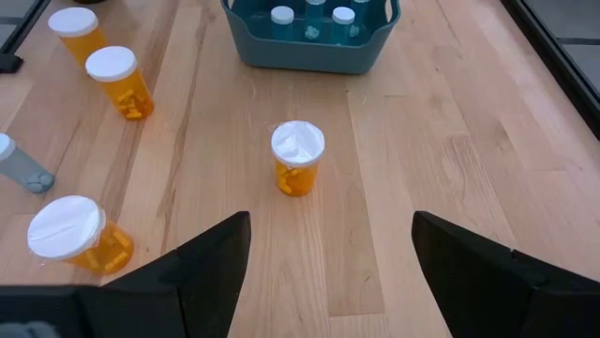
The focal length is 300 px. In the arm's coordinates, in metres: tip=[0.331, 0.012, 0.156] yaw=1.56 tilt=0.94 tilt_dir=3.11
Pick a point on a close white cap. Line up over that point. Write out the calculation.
Close white cap: at (67, 224)
Where the gripper would land: (306, 303)
Gap right in the image ≈ -0.166 m
Gap up in the image ≈ 0.036 m
Image right, in the arm's axes = (cos(yaw), sin(yaw)) = (cos(1.56), sin(1.56)) = (0.011, 1.000)
Image up, in the arm's axes = (-sin(yaw), cos(yaw)) = (-1.000, 0.011)
Move = gap right * image right + gap up * image up = -0.166 * (0.011, 1.000) + 0.036 * (-1.000, 0.011) = (-0.038, -0.166) m
New position = tip + move = (0.331, 0.012) + (-0.038, -0.166) = (0.293, -0.154) m
Length of the move = sqrt((-0.038)^2 + (-0.166)^2) = 0.170 m
Lined up already (within 0.02 m)? 0.170 >= 0.02, so no
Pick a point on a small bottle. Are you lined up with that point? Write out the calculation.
Small bottle: at (20, 167)
Where the gripper would land: (306, 303)
Gap right in the image ≈ -0.248 m
Gap up in the image ≈ 0.098 m
Image right, in the arm's axes = (cos(yaw), sin(yaw)) = (cos(1.56), sin(1.56)) = (0.011, 1.000)
Image up, in the arm's axes = (-sin(yaw), cos(yaw)) = (-1.000, 0.011)
Move = gap right * image right + gap up * image up = -0.248 * (0.011, 1.000) + 0.098 * (-1.000, 0.011) = (-0.101, -0.247) m
New position = tip + move = (0.331, 0.012) + (-0.101, -0.247) = (0.230, -0.235) m
Length of the move = sqrt((-0.101)^2 + (-0.247)^2) = 0.267 m
Lined up (within 0.02 m)? 0.267 >= 0.02, so no
